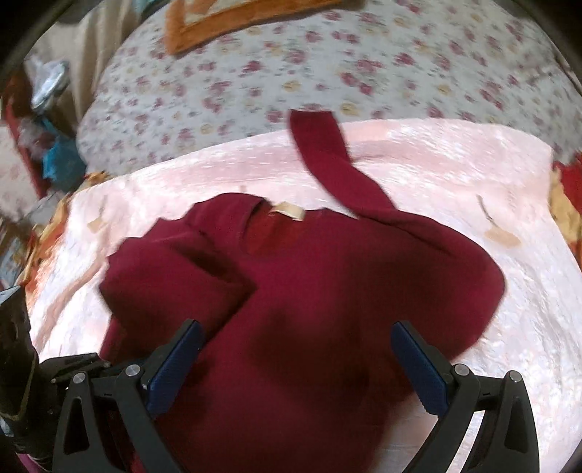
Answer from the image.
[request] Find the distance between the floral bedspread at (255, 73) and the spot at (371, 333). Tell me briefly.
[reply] 41.2 cm or so.
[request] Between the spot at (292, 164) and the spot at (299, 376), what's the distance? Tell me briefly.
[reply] About 28.3 cm.
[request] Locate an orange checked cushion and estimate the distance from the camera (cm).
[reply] I can't tell, because I don't see any orange checked cushion.
